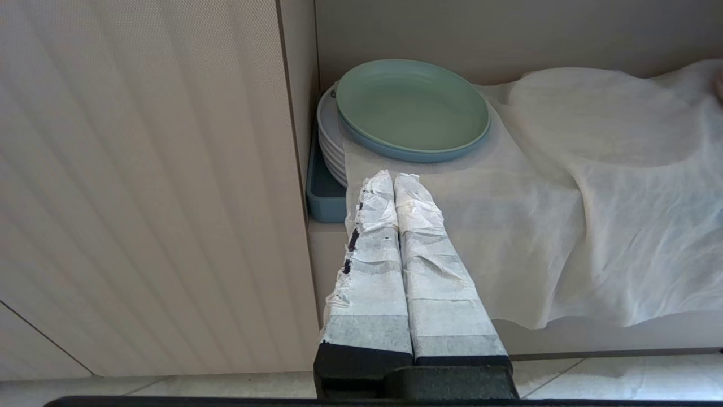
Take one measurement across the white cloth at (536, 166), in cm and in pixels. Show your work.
Actual size: about 38.0 cm
Endpoints: (532, 73), (545, 325)
Apparent size = sqrt((545 - 532)^2 + (325 - 73)^2) = 252 px
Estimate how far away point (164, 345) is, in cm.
57.7
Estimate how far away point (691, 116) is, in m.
0.484
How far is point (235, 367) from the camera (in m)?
0.645
